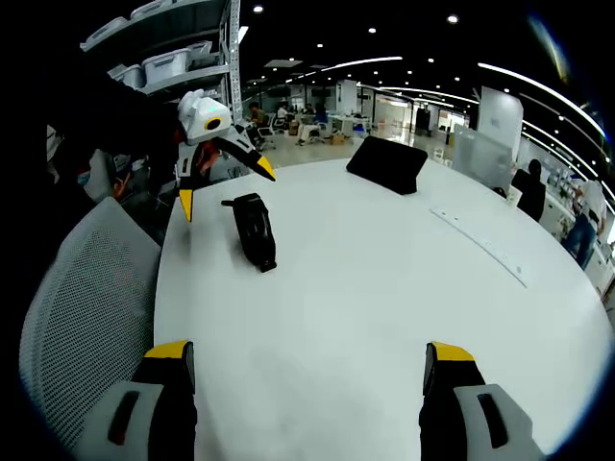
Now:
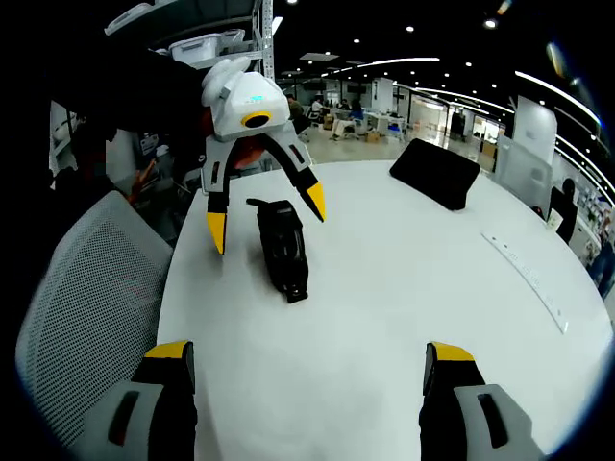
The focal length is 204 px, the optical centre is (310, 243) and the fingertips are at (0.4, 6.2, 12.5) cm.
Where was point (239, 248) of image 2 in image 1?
[220, 241]
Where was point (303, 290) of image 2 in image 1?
[273, 261]
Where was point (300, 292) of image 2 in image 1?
[270, 262]
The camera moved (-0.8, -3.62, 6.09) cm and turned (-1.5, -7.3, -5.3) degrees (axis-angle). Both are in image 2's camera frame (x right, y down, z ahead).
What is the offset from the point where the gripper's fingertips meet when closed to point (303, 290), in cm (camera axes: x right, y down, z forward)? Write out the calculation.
Match in image 1: (273, 261)
Lens distortion: small
With the camera's turn undone = (273, 261) rotated by (1.5, 7.3, 5.3) degrees = (298, 253)
Disparity in y = 253 - 290 = -37 px
Pixels from centre = 253 - 243 = 10 px
Depth = (focal length × move down - pixels from centre × move ahead) / disparity = (204 × (-3.62) - 10 × 6.09) / (-37) = (-738.48 - 60.9) / (-37) = -799.38 / (-37) = 21.6 cm
Right of the camera = (x - centre x) × depth / focal length = (303 - 310) × 21.6 / 204 = -0.7 cm
Down from the camera = (y - centre y) × depth / focal length = (290 - 243) × 21.6 / 204 = 5.0 cm
Offset = (right, down, depth) - fingertips = (-0.7, 5.0, 21.6) - (0.4, 6.2, 12.5) = (-1.1, -1.2, 9.1) cm
Between the fingers? no
